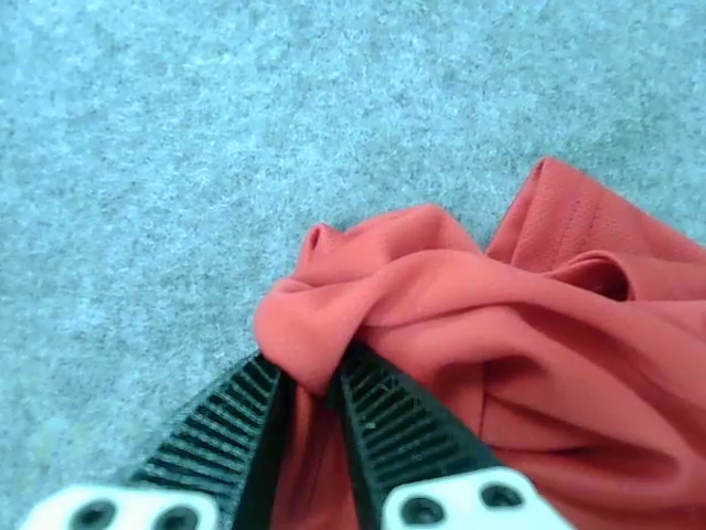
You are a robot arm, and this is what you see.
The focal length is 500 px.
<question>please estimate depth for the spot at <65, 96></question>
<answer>157 millimeters</answer>
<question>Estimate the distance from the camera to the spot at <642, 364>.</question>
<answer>114 millimeters</answer>
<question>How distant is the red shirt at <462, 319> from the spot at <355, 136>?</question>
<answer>68 millimeters</answer>
